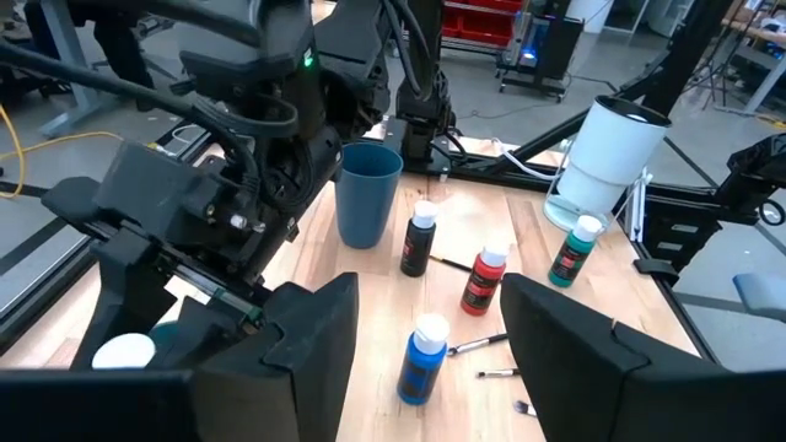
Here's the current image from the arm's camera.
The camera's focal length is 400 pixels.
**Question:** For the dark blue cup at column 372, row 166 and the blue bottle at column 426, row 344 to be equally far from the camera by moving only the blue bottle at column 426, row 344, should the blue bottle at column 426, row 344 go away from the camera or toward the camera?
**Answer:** away from the camera

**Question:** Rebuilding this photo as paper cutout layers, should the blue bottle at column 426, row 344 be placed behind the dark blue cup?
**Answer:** no

